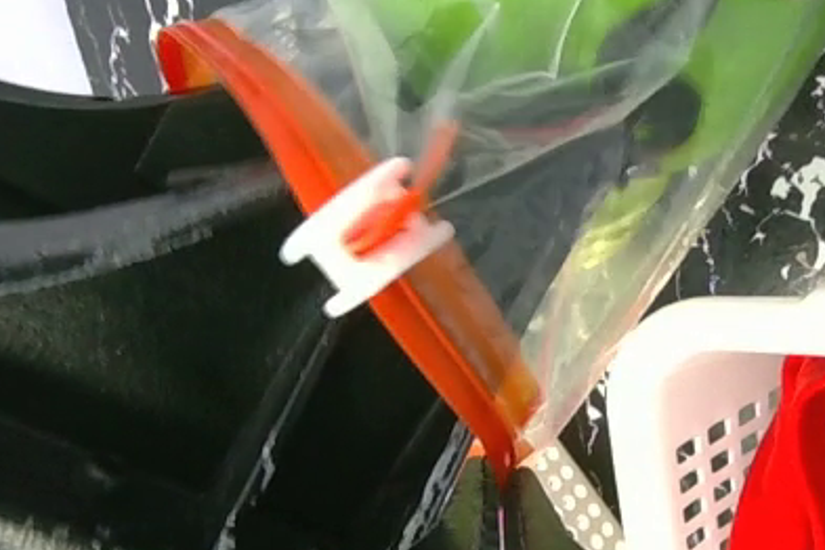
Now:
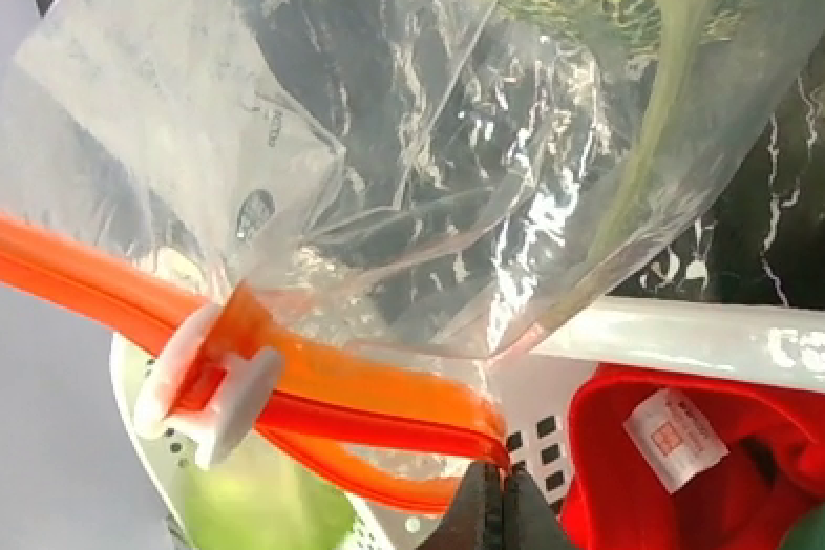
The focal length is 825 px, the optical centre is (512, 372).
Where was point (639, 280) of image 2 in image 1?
[779, 272]
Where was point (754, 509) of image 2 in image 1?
out of view
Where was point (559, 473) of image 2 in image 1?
[727, 481]
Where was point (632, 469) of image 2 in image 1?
out of view
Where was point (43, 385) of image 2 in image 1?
hidden
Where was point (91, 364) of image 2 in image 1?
hidden
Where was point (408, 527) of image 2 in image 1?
hidden
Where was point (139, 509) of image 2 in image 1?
hidden
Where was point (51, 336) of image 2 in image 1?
hidden
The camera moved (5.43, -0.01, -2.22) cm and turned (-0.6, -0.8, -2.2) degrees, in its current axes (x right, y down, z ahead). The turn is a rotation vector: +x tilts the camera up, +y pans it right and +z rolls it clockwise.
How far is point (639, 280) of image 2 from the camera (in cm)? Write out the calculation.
In image 1: (779, 272)
Lens distortion: small
Corrected for the turn = (779, 272) rotated by (0.6, 0.8, 2.2) degrees = (796, 273)
Shift in x = 796 - 639 = 157 px
Pixels from centre = 796 - 512 = 284 px
Depth = (focal length * move right - pixels from centre * move ahead) / shift = (825 * 5.43 - 284 * (-2.22)) / 157 = (4479.75 - (-630.48)) / 157 = 5110.23 / 157 = 32.5 cm
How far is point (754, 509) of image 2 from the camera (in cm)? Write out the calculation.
In image 1: out of view, so can't triangulate
Depth: about 24.4 cm
